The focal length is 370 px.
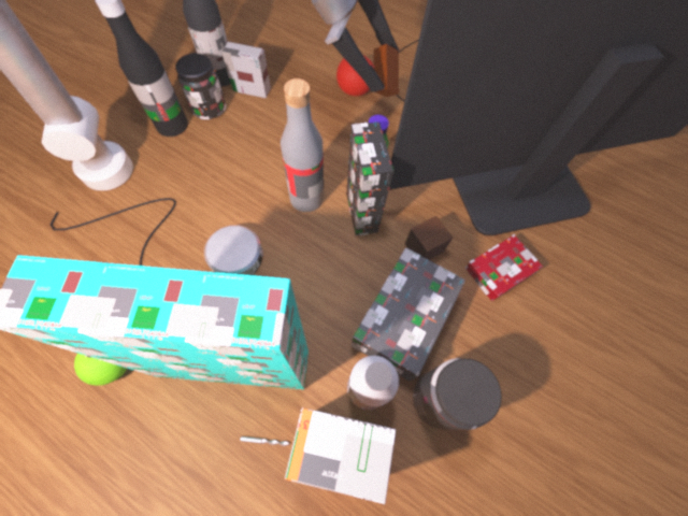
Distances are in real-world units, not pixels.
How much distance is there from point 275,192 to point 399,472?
18.47 inches

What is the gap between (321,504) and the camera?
46.6cm

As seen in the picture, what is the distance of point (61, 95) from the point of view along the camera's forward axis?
505mm

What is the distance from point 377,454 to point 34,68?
1.959ft

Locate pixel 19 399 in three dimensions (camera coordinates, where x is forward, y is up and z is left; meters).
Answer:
(0.503, -0.190, 0.437)

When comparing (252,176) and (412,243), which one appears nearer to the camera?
(412,243)

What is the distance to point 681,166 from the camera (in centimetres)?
71.6

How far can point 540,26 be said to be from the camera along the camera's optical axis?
372 mm

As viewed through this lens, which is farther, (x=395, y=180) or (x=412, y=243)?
(x=412, y=243)

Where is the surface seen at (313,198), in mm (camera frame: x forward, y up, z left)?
(609, 97, 50)

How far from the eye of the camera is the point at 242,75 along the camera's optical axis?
71.2 centimetres

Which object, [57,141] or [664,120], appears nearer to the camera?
[57,141]

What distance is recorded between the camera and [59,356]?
52.8 centimetres

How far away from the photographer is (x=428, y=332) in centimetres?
50.1

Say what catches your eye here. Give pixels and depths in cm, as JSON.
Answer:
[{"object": "block", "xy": [429, 239], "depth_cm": 56.9}, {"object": "box", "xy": [503, 267], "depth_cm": 58.3}, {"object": "bottle", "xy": [372, 383], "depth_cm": 40.5}, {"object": "monitor", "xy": [536, 99], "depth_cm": 47.0}]

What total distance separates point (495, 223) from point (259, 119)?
0.478 m

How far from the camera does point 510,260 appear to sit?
1.929 feet

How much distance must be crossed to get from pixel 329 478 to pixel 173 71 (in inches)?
31.56
